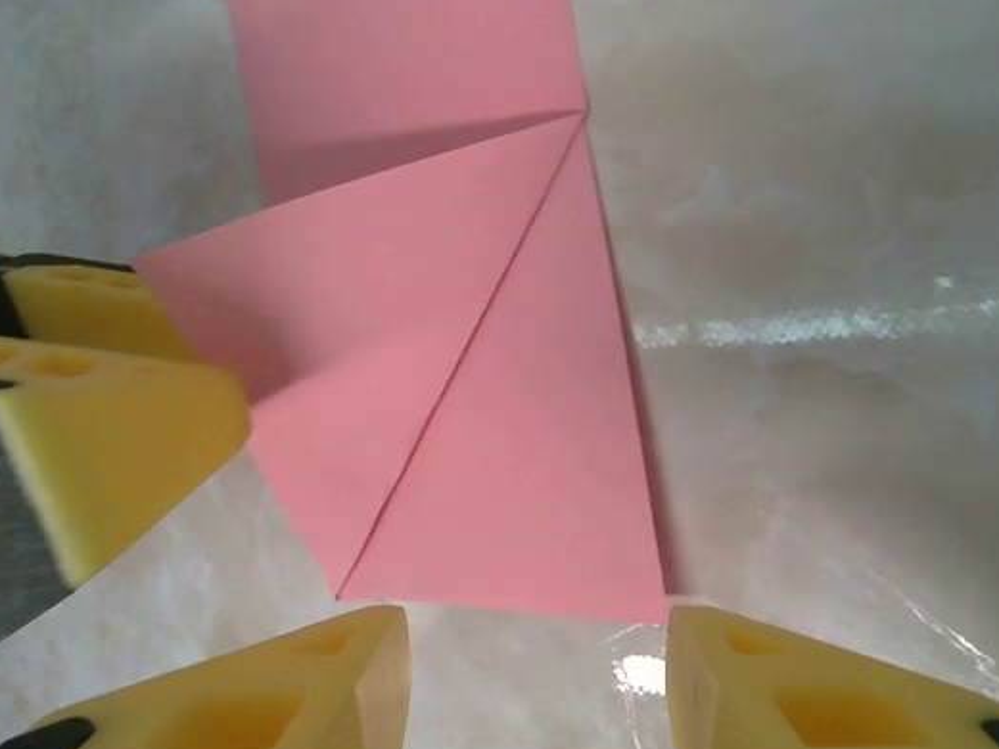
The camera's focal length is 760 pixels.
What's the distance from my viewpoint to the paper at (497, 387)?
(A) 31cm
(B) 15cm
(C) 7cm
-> B
